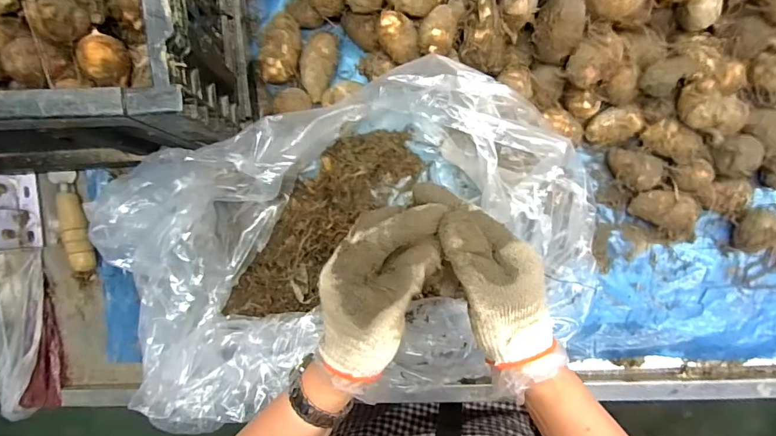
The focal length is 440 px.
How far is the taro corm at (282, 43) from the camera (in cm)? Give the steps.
Opposite edges: (285, 11), (275, 84)
True size ≈ 7.5 cm
Size in pixels = sqrt((285 - 275)^2 + (84 - 11)^2) = 74 px
Depth = focal length * true size / size in pixels = 440 * 7.5 / 74 = 44.6 cm
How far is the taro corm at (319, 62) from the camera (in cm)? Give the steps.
Opposite edges: (331, 33), (311, 102)
True size ≈ 7.3 cm
Size in pixels = sqrt((331 - 311)^2 + (102 - 33)^2) = 72 px
Depth = focal length * true size / size in pixels = 440 * 7.3 / 72 = 44.6 cm
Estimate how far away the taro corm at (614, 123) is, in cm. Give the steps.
Opposite edges: (585, 140), (641, 113)
True size ≈ 6.2 cm
Size in pixels = sqrt((641 - 585)^2 + (140 - 113)^2) = 62 px
Depth = focal length * true size / size in pixels = 440 * 6.2 / 62 = 44.0 cm
